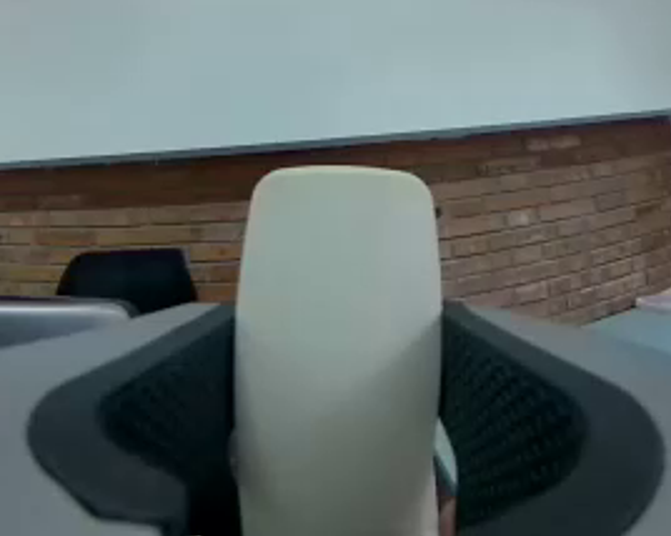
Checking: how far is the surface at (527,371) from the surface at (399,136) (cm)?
102.5 cm
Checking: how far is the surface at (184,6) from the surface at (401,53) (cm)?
69.0 cm
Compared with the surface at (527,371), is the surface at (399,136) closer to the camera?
nope
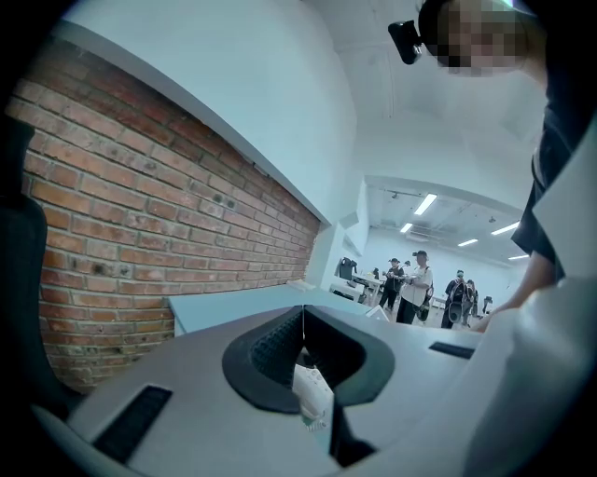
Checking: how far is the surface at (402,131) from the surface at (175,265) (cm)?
249.5 cm
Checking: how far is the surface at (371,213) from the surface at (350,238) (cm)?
308.7 cm
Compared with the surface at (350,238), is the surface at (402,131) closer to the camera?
yep
